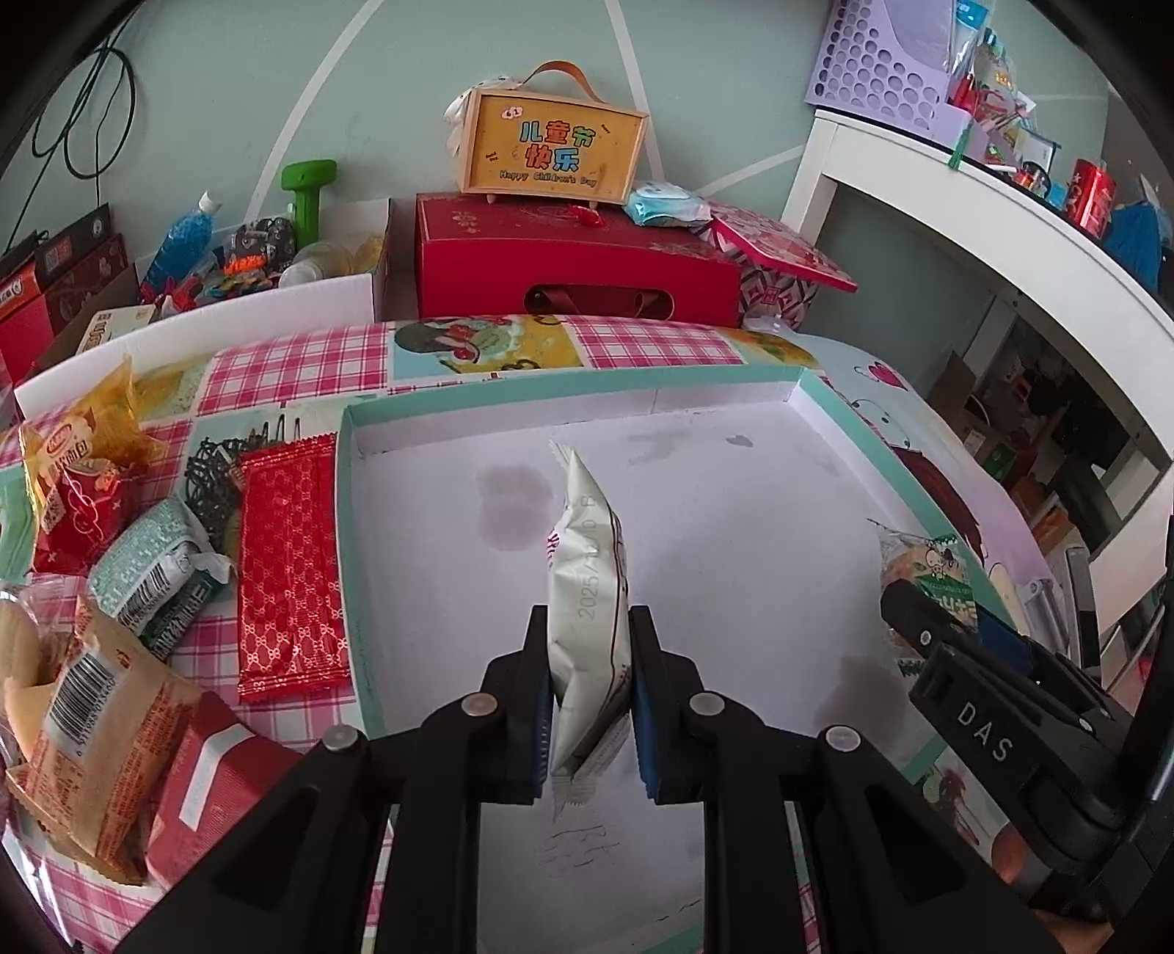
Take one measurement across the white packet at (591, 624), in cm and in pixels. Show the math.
Real size ≈ 1.7 cm
Edges: (548, 626), (628, 624)
Size in pixels = √((628 - 548)² + (626 - 624)²) = 80 px
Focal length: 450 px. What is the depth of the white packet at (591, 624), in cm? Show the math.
Depth = focal length · real size / size in pixels = 450 · 1.7 / 80 = 9.6 cm
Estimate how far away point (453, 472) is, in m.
0.204
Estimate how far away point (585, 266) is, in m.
0.372
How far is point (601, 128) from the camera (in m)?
0.386
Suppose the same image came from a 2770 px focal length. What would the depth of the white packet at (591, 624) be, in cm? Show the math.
Depth = focal length · real size / size in pixels = 2770 · 1.7 / 80 = 58.9 cm
